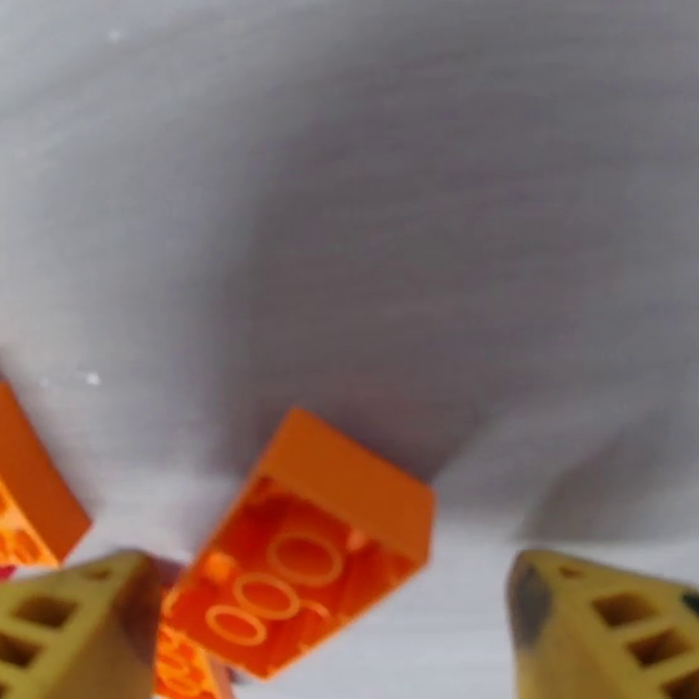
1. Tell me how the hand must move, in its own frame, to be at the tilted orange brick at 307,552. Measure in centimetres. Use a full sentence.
I can touch the tilted orange brick at 307,552 with my fingertips by moving 0.8 cm to the left, 1.0 cm up and 0.0 cm forward.
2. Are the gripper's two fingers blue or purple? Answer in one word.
Yellow
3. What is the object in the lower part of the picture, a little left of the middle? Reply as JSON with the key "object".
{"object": "orange toy building brick"}
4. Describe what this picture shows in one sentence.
Orange toy bricks lie on a grey surface, with two yellow gripper fingers reaching in from the bottom corners.
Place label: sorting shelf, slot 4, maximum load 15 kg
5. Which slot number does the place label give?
Slot 4
